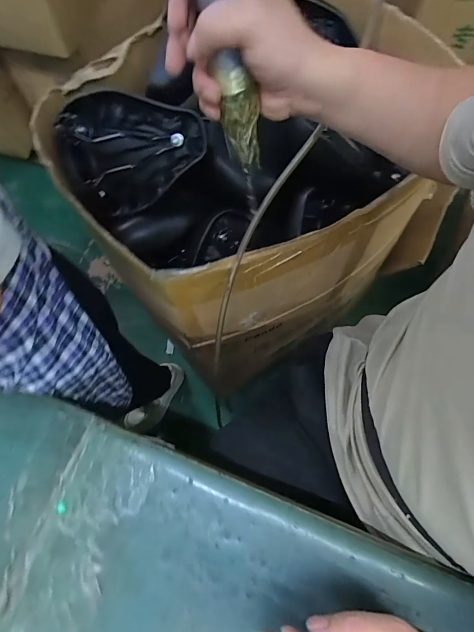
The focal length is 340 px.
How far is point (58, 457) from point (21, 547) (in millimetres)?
90

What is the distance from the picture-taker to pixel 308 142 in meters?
0.363

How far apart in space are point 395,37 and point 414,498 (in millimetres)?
749

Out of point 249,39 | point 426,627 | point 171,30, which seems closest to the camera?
point 249,39

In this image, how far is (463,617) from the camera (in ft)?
1.039

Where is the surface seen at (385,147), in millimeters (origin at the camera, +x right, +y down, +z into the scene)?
(148, -168, 344)

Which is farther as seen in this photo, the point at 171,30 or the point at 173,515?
the point at 173,515

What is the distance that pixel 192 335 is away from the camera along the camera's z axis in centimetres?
58.5

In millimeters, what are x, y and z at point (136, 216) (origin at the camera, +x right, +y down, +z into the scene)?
(-181, -178, 619)

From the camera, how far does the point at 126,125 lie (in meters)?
0.563

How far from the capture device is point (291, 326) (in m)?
0.730

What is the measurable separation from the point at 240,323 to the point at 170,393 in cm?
63.7

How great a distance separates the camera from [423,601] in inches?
12.89

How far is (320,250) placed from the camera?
0.465 metres

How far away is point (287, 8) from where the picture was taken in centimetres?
25.9

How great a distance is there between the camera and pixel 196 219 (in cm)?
71.8

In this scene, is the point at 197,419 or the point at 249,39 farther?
the point at 197,419

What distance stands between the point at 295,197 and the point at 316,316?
0.897 ft

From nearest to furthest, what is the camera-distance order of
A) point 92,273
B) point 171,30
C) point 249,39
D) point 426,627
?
point 249,39 → point 171,30 → point 426,627 → point 92,273

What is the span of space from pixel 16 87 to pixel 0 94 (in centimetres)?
7.2

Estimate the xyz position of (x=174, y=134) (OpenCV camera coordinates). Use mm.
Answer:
(-101, -291, 553)

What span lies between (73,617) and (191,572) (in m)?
0.118

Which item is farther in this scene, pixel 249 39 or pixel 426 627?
pixel 426 627
